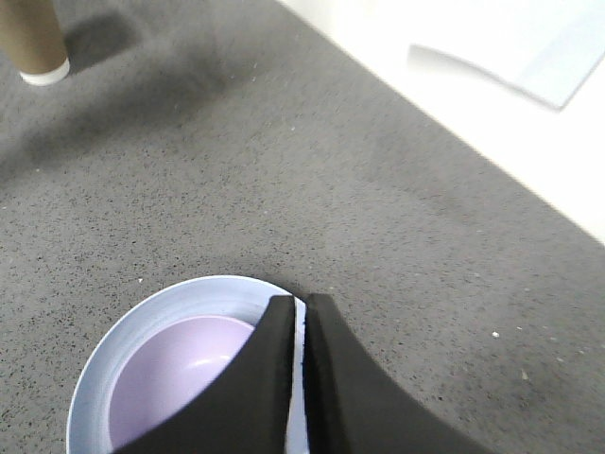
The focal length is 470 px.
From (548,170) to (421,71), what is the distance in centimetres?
19.2

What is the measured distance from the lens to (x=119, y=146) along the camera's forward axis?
547 mm

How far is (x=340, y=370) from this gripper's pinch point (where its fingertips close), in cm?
4.0

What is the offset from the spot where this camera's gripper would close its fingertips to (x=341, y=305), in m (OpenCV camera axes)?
(0.039, 0.059, 0.342)

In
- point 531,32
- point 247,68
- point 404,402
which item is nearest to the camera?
point 404,402

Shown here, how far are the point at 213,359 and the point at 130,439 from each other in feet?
0.284

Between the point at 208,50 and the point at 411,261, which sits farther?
the point at 208,50

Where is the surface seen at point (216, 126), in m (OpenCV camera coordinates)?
(-0.107, -0.112, 0.577)

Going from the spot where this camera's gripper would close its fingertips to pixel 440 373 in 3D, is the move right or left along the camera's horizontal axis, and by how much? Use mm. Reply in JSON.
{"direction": "right", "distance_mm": 129}

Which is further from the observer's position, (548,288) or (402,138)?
(402,138)

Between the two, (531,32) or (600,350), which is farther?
(600,350)

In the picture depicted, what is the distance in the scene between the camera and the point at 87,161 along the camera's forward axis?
529mm

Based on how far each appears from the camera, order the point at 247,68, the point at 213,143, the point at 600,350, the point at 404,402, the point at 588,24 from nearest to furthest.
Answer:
the point at 404,402
the point at 588,24
the point at 600,350
the point at 213,143
the point at 247,68

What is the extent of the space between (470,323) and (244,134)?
334mm

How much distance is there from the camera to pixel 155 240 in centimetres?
48.0

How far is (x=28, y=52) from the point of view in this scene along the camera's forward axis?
0.554 metres

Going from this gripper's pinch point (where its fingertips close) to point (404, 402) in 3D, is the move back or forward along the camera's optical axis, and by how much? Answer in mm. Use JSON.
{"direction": "back", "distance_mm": 49}

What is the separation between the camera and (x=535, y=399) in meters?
0.433

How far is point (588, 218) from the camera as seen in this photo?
1.724 feet

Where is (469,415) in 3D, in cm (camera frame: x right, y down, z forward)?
(14.9, 17.8, 41.9)

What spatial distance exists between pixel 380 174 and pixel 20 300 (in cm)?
39.7

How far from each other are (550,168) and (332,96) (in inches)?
11.00

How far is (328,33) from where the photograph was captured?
0.680 m

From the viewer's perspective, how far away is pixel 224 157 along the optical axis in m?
0.550

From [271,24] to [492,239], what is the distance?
0.442 metres

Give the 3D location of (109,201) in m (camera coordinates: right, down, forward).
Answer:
(-0.208, -0.016, 0.502)

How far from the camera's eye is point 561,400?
1.427ft
